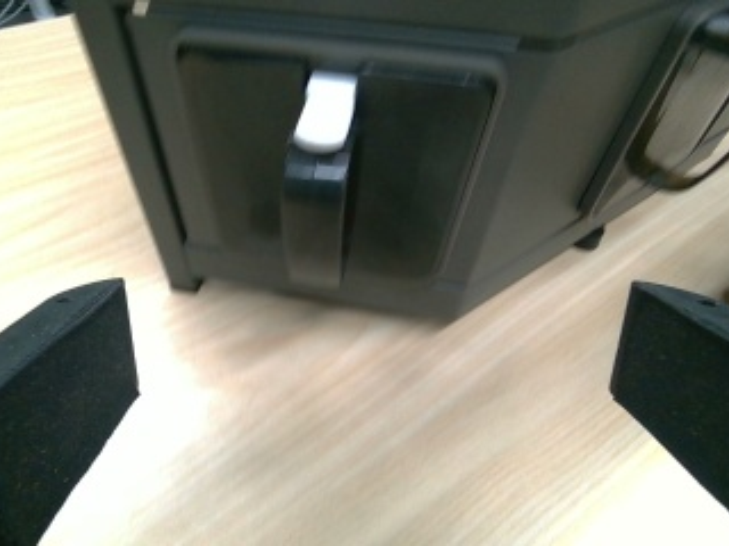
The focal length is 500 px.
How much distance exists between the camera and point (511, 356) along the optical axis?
0.751 feet

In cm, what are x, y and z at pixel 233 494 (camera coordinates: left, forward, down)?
(4.9, 17.9, 8.2)

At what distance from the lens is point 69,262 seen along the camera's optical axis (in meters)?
0.24

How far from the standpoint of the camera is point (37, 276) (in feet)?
0.77

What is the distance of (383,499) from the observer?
18.3cm

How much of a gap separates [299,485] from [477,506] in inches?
2.61

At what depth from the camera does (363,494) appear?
0.18 m

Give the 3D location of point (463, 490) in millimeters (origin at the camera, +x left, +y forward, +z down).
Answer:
(-37, 188, 82)

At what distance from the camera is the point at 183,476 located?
180mm

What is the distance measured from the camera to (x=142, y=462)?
180mm

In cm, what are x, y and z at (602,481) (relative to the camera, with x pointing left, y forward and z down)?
(-9.3, 20.0, 8.2)

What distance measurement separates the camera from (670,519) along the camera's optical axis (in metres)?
0.19

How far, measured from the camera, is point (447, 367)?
22.2cm
